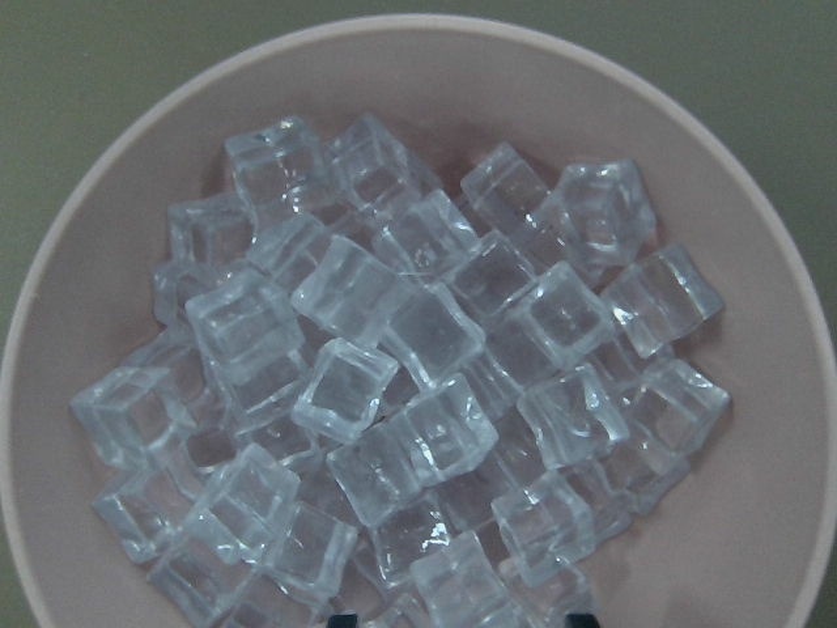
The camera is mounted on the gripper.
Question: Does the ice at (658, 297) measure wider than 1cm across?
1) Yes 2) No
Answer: 1

